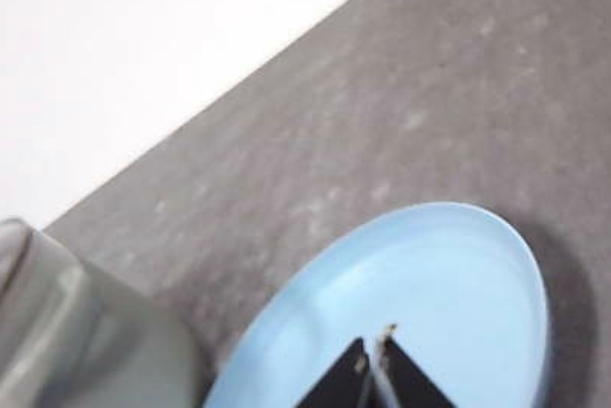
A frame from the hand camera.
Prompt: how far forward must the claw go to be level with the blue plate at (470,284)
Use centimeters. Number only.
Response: 17.0

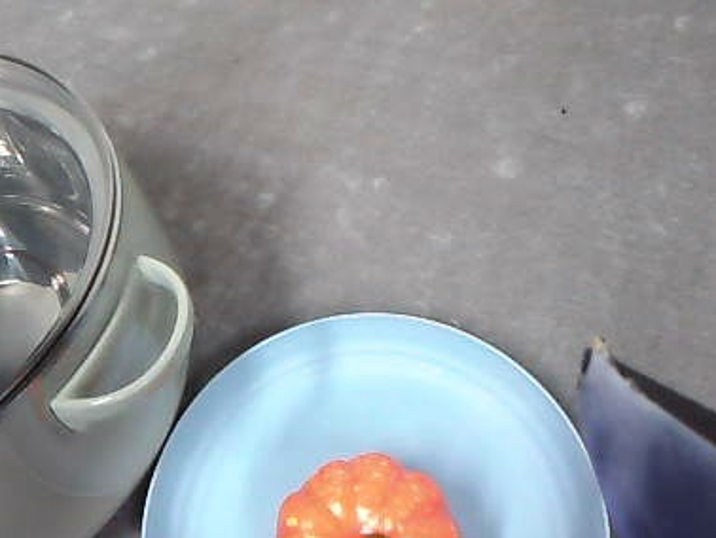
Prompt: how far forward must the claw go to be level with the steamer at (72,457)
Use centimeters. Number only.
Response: 16.4

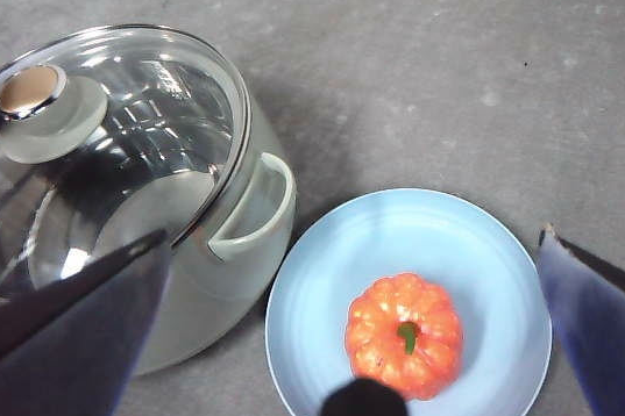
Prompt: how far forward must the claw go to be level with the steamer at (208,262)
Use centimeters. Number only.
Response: 15.9

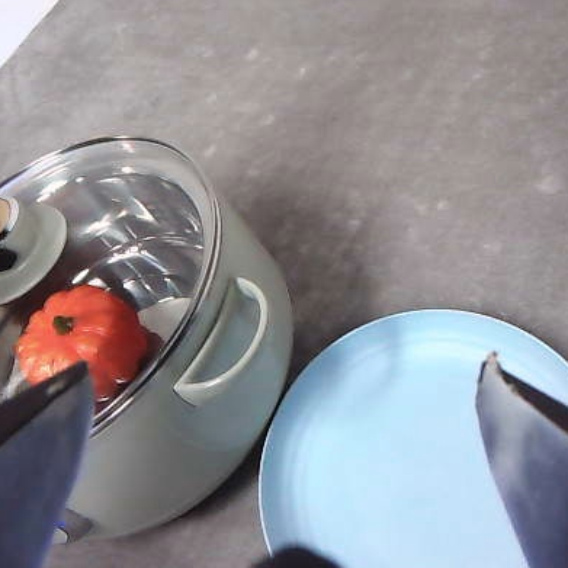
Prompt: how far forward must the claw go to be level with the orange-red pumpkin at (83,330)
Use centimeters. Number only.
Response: 25.1

